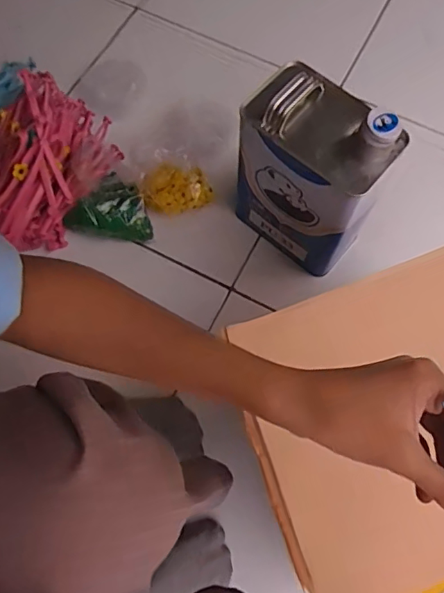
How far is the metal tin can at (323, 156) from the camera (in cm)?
65.3
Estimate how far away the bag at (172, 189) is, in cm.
76.5
